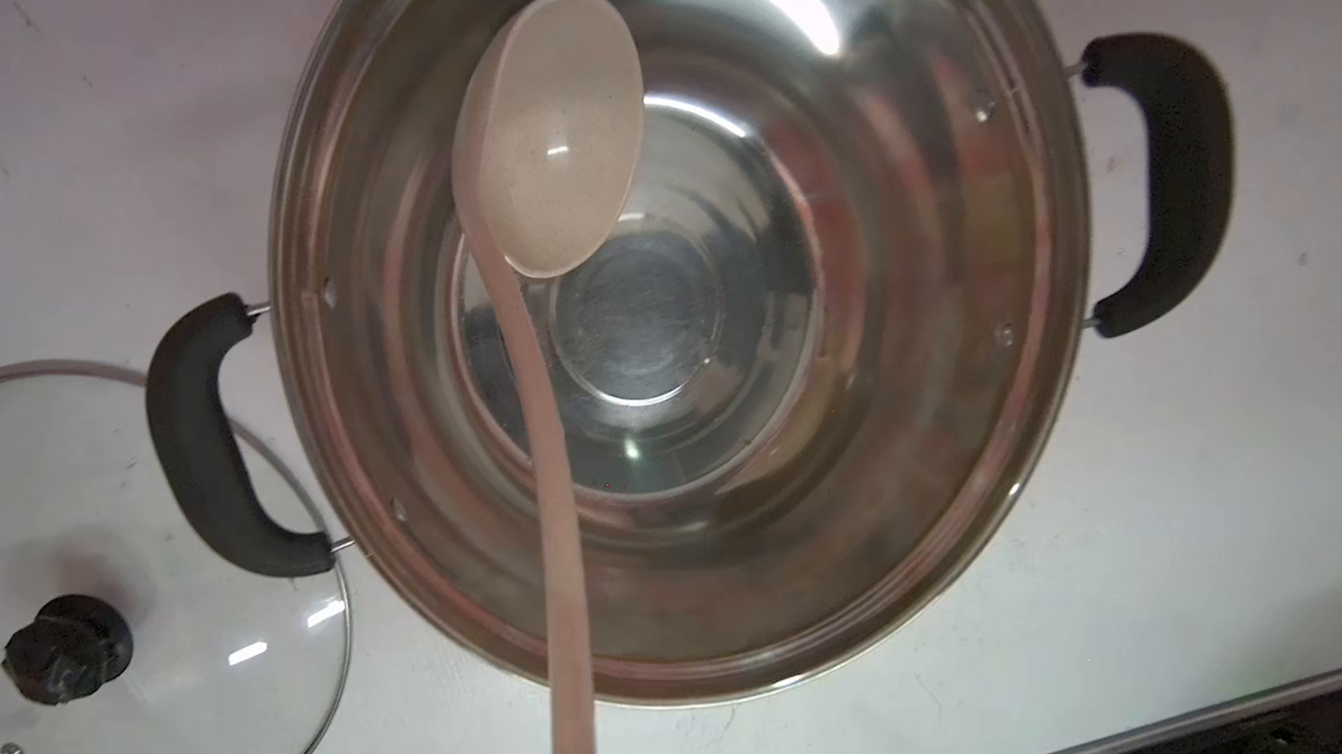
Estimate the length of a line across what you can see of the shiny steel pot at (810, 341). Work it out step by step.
Real size ≈ 30.1 cm
Edges: (270, 316), (1159, 316)
Size in the image = 1159 - 270 = 889 px
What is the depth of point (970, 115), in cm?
21.5
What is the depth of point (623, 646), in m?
0.238
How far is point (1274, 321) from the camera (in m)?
0.334
